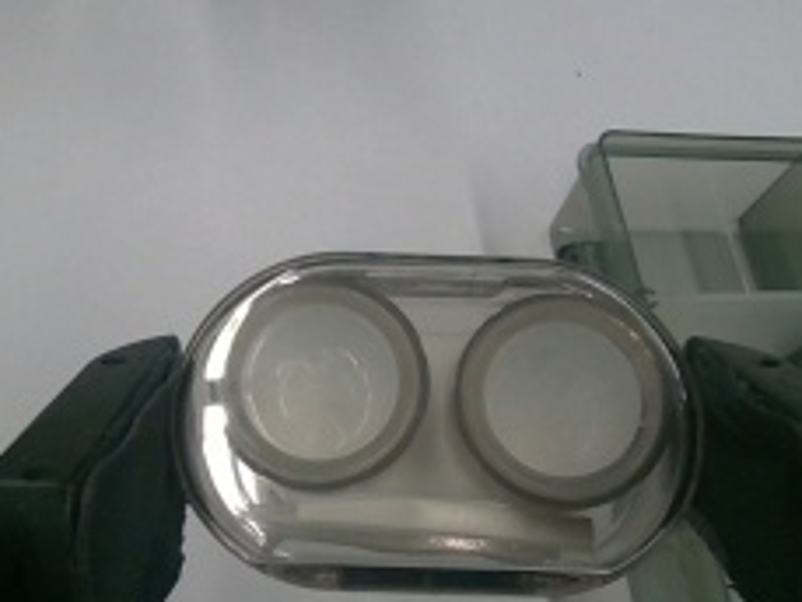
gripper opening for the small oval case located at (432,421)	3.5 centimeters
